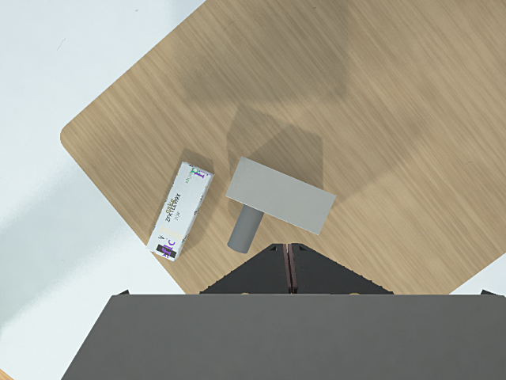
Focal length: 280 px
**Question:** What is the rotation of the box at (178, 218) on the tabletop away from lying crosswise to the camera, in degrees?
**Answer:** 66

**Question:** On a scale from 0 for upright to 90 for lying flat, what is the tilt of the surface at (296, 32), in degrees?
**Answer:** 90

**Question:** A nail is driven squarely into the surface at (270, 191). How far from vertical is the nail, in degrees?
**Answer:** 0

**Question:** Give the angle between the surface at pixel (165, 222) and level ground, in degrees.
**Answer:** 0

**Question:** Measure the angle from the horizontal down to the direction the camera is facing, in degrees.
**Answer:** 86

